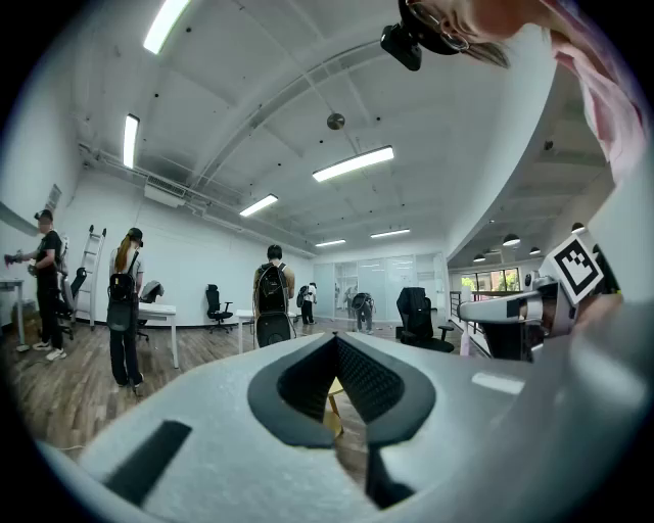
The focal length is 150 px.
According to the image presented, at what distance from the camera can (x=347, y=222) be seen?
17.157ft

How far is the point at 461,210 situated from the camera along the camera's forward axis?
2748mm

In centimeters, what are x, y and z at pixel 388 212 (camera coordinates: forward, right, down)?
(461.1, 187.6, -150.5)

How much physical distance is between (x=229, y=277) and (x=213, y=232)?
1310 mm

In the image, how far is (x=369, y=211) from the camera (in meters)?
4.725

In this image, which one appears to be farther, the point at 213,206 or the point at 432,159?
the point at 213,206

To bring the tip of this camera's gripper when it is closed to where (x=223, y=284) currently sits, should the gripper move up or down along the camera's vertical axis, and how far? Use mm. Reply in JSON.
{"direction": "down", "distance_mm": 605}

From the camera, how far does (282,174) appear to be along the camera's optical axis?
3.002 meters

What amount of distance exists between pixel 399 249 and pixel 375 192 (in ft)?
7.751

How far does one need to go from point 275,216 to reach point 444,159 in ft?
15.656

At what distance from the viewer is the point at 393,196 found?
387.7 cm

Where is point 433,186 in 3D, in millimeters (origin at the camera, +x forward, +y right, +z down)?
(3284, 2654, -1889)

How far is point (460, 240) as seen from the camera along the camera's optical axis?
122.77 inches

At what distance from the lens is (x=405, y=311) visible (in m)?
1.886

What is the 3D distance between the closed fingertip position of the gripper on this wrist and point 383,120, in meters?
2.929

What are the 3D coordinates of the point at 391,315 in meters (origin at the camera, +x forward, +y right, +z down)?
(4.783, 2.072, 1.834)

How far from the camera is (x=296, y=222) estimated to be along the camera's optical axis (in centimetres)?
531.9

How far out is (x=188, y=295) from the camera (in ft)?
9.419

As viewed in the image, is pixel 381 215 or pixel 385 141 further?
pixel 381 215

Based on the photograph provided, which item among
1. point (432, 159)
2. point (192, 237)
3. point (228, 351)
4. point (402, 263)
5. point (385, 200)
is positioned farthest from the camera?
point (402, 263)

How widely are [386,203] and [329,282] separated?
3520mm

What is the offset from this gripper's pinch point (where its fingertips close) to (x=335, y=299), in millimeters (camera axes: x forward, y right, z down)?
(5620, 220, 1449)

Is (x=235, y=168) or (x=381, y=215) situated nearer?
(x=235, y=168)

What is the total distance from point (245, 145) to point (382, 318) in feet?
19.065

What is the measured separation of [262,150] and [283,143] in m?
0.458

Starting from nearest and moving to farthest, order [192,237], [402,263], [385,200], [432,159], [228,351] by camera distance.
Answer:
1. [228,351]
2. [432,159]
3. [192,237]
4. [385,200]
5. [402,263]

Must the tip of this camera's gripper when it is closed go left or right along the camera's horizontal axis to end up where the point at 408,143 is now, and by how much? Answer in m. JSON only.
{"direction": "right", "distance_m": 1.408}
